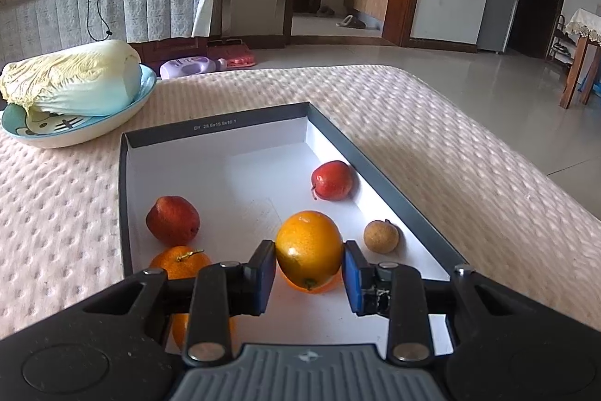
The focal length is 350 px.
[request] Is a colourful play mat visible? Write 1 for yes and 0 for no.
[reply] 0
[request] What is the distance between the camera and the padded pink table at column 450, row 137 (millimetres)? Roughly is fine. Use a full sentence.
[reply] The camera depth at the padded pink table at column 450, row 137 is 383 millimeters.
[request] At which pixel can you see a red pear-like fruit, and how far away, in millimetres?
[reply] column 173, row 220, 202 millimeters
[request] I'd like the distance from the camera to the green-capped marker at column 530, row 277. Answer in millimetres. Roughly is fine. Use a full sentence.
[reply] I can't find the green-capped marker in this picture.
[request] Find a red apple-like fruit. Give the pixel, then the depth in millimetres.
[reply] column 333, row 180, 256 millimeters
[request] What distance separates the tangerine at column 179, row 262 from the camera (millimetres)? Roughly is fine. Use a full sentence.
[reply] In this image, the depth of the tangerine at column 179, row 262 is roughly 171 millimeters.
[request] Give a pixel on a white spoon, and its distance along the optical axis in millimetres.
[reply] I can't spot any white spoon.
